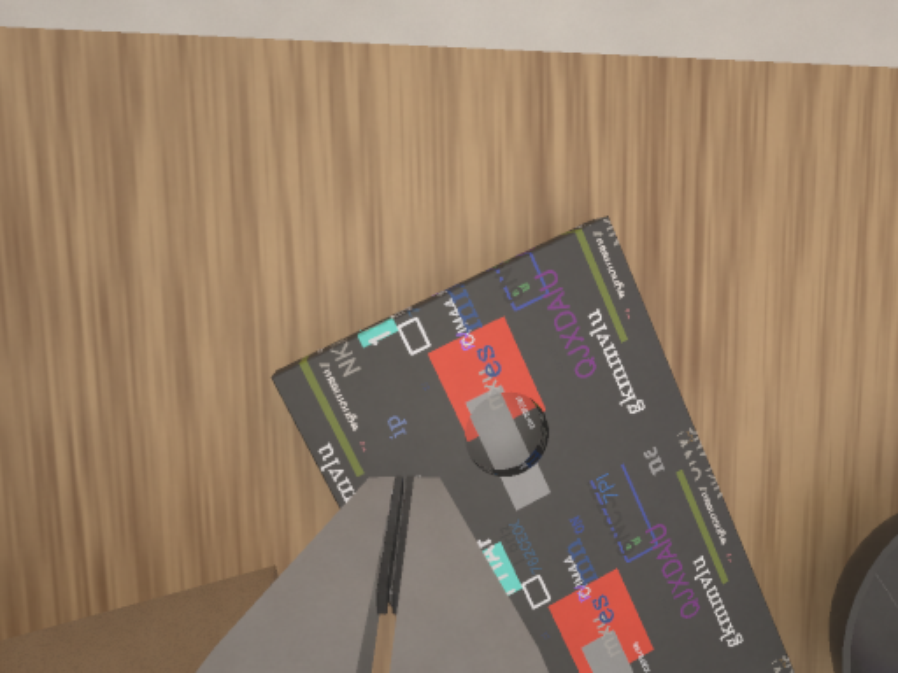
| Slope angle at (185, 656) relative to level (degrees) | 90° |
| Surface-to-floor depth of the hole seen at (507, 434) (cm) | 0.8 centimetres |
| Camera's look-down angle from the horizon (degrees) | 79° |
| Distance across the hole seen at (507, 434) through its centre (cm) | 2.8 centimetres |
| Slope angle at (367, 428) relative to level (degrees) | 0° |
